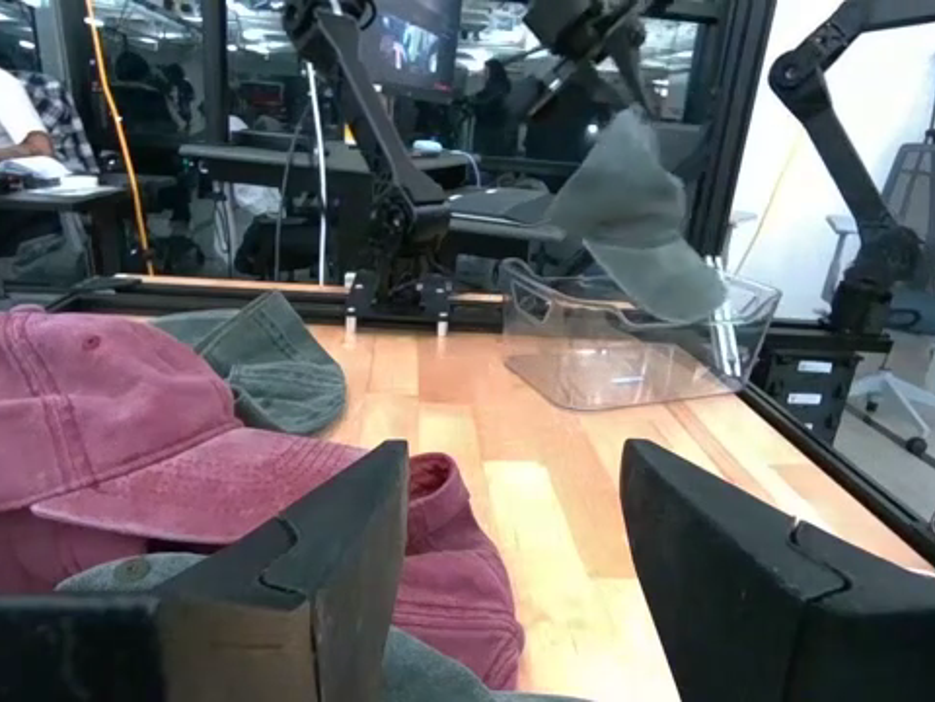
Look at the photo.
For the slowest grab of the maroon cloth at x=57, y=449, should the gripper parked at the right or left edge of the picture be used?
Options: right | left
Answer: right
If the camera were level and pointing due north, would the maroon cloth at x=57, y=449 be toward the east or west?
Options: east | west
Answer: west
